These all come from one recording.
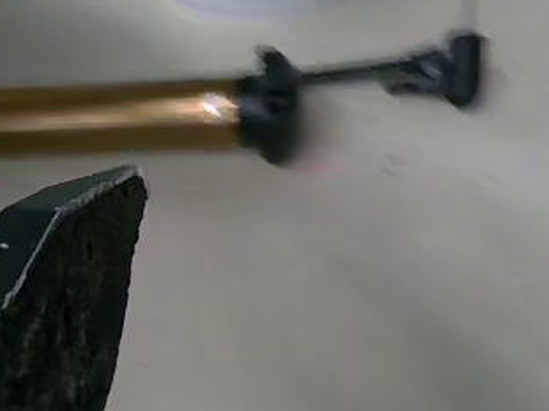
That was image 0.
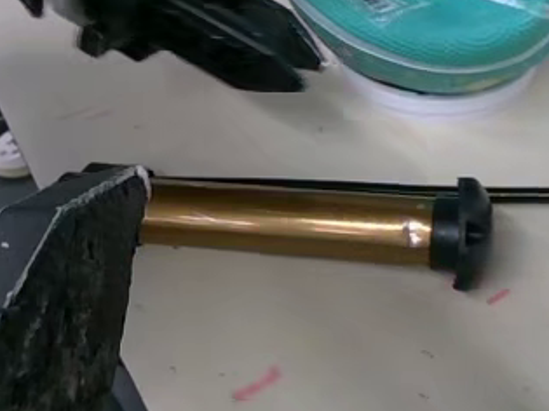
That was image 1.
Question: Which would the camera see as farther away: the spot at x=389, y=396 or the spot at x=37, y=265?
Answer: The spot at x=389, y=396

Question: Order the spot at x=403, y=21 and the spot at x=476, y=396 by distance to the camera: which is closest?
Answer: The spot at x=476, y=396

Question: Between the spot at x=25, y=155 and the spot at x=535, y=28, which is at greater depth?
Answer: The spot at x=25, y=155

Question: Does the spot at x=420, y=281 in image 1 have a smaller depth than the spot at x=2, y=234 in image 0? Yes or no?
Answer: No

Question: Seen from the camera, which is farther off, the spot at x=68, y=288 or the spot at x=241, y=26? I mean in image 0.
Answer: The spot at x=241, y=26

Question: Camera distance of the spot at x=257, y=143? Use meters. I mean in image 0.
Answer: 0.268 meters

